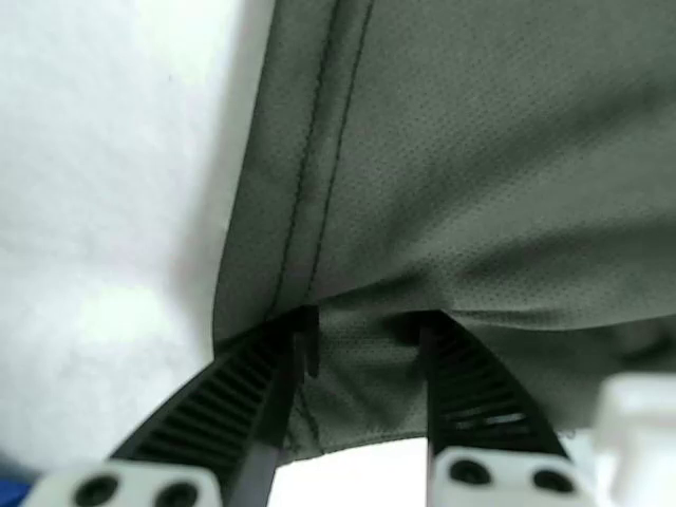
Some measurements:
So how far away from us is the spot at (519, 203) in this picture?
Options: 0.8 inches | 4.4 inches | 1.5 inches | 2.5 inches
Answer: 4.4 inches
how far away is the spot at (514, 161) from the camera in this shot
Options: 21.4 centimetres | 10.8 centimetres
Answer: 10.8 centimetres
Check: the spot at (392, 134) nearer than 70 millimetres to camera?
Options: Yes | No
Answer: No
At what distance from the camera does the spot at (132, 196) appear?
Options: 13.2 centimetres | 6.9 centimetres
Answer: 13.2 centimetres
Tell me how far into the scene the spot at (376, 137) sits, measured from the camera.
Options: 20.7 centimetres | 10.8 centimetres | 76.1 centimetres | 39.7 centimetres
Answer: 10.8 centimetres
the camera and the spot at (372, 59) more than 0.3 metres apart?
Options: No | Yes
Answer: No
